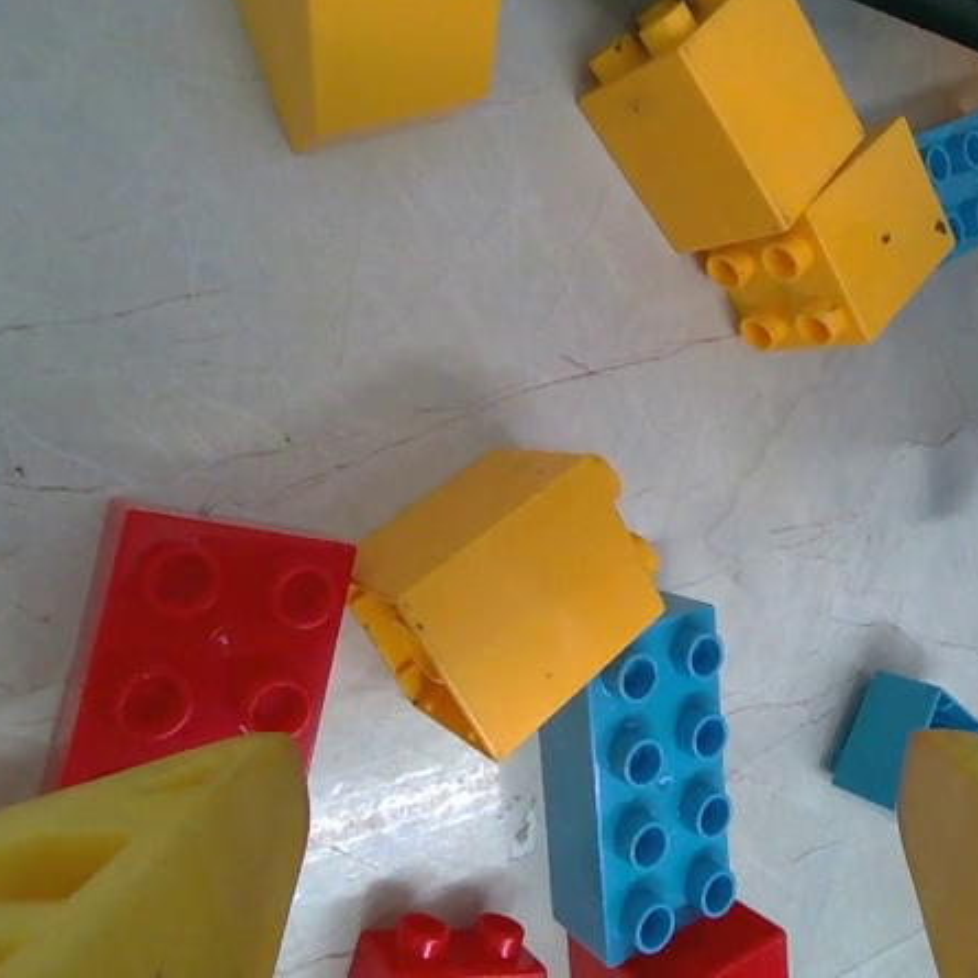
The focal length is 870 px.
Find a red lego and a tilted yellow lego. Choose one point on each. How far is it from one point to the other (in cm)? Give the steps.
Red lego: at (201, 636), depth ~ 11.5 cm
Tilted yellow lego: at (521, 594), depth ~ 13.1 cm
Gap across the image ~ 4.2 cm
Depth gap = 13.1 - 11.5 = 1.6 cm
Straight-line distance = sqrt(gap across the image**2 + depth gap**2) = sqrt(4.2**2 + 1.6**2) = 4.5 cm
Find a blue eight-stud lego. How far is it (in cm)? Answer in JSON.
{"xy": [651, 768], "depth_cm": 15.9}
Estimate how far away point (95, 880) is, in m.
0.062
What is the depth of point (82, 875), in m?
0.071
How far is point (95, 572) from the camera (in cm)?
12.3
